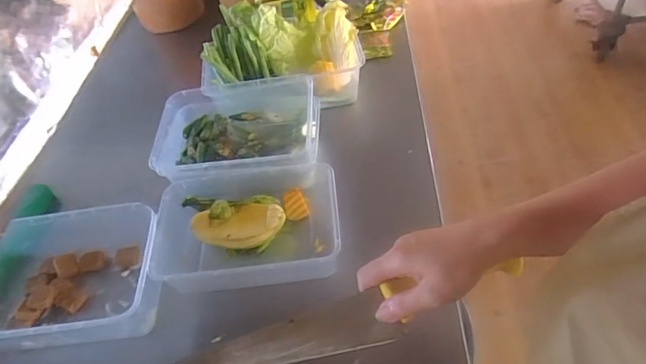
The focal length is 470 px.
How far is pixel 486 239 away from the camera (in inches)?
15.52

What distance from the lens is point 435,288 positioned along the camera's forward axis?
0.393 metres

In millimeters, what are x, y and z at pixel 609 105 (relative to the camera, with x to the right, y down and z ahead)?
(1301, -350, 2135)

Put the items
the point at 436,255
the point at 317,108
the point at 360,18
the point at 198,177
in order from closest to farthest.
the point at 436,255
the point at 198,177
the point at 317,108
the point at 360,18

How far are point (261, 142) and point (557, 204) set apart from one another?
423mm

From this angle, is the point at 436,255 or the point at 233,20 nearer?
the point at 436,255

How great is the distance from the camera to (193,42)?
111.2 cm

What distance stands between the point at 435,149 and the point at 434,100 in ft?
1.228

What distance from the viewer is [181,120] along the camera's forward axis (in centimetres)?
73.5

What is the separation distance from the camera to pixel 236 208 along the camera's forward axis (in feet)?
1.985

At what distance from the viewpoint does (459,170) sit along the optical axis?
189.1 centimetres

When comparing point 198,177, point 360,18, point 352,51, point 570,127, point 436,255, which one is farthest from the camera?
point 570,127

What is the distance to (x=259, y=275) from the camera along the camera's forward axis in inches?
21.33

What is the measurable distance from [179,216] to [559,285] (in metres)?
0.501

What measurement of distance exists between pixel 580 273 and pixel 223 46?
2.278ft

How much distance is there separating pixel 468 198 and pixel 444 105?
1.971 feet

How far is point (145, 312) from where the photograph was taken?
55.9 centimetres

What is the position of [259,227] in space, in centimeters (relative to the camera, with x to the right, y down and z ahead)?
(-7.9, 5.7, 58.4)

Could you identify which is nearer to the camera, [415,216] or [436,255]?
[436,255]

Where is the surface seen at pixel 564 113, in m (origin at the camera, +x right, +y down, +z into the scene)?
(1.106, -0.314, 2.149)

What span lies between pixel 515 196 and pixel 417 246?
1562mm

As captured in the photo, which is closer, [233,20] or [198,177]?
[198,177]

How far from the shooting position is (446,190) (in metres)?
1.827
